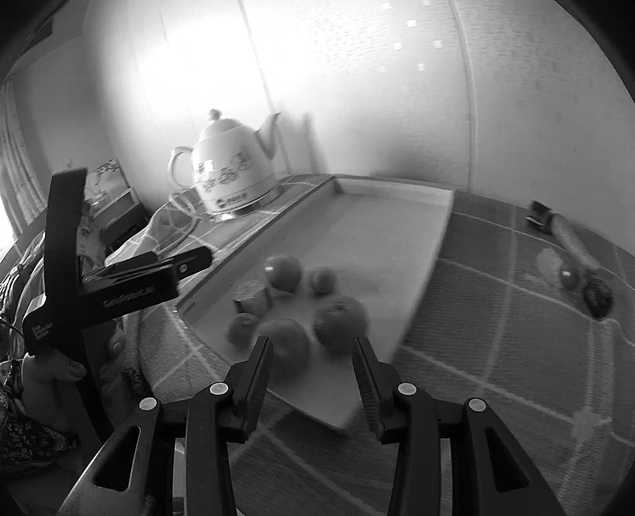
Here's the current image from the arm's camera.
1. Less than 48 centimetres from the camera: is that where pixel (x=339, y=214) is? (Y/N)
Y
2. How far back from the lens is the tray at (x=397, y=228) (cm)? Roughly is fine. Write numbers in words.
Twenty-six centimetres
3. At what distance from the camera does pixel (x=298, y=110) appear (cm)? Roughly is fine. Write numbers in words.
Forty centimetres
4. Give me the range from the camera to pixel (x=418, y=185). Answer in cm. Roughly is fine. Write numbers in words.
Twenty-eight centimetres
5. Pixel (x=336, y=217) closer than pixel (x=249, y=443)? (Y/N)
N
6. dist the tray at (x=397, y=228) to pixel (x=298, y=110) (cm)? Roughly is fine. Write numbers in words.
Thirty-three centimetres
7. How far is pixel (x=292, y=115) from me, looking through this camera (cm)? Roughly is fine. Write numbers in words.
Forty-one centimetres
